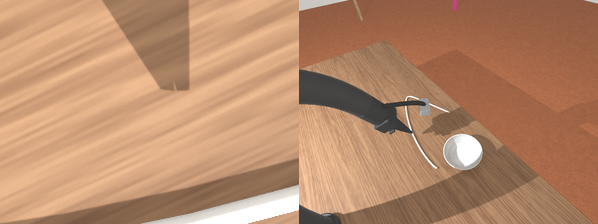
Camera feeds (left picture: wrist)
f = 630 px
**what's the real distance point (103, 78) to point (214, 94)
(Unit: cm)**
2.9 centimeters

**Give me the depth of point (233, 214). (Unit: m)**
0.159 meters

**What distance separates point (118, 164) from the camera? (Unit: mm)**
167 millimeters

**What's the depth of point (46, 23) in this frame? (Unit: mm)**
163 millimeters

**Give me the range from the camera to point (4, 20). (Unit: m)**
0.165 meters

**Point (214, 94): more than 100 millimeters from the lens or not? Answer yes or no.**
yes

